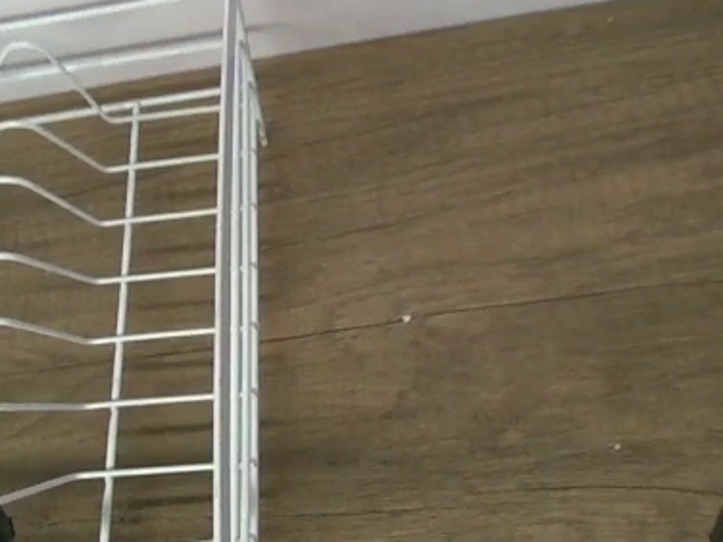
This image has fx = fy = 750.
In this image, the depth of the point at column 137, row 227 is roughly 38.8 centimeters.
The point at column 24, row 500 appears at a camera distance of 33.6 centimeters.
Of the point at column 12, row 47 and the point at column 698, row 329, the one with the larger depth is the point at column 12, row 47.
Measured point to point, the point at column 529, row 262 and the point at column 335, row 135 are 12.2 centimeters apart.
Taking depth into account, the point at column 137, row 227 and the point at column 12, row 47 are 11.8 centimeters apart.
